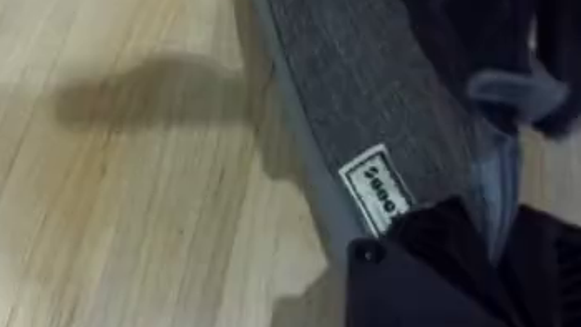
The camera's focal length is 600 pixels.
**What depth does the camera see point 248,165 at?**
That's 262 millimetres.

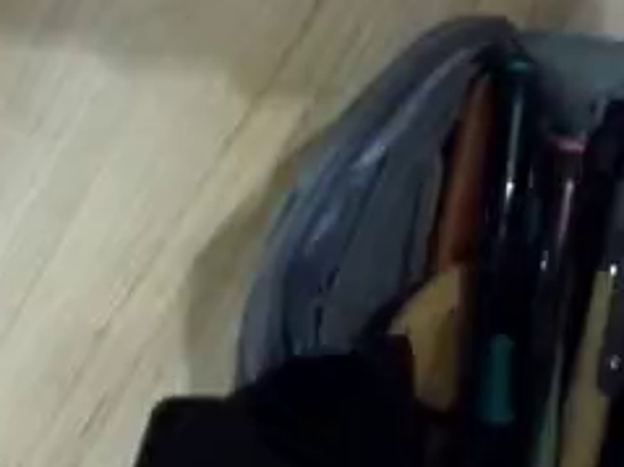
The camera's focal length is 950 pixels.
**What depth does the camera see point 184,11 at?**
That's 268 millimetres.

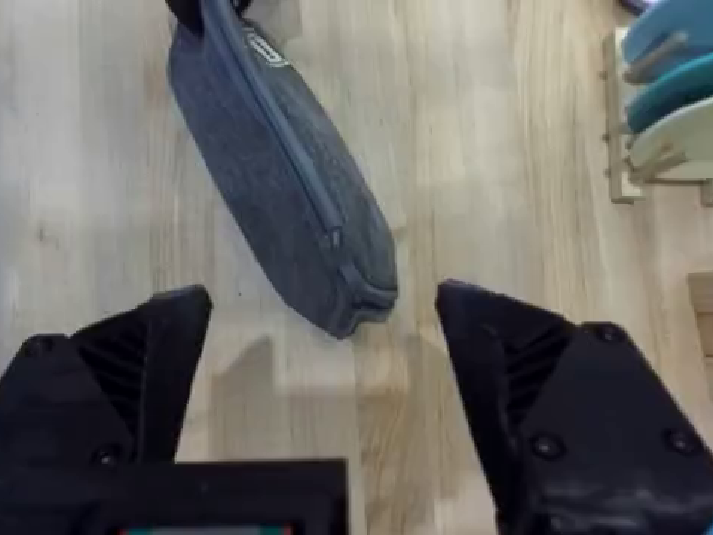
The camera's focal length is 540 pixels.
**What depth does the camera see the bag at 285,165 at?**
That's 299 millimetres.

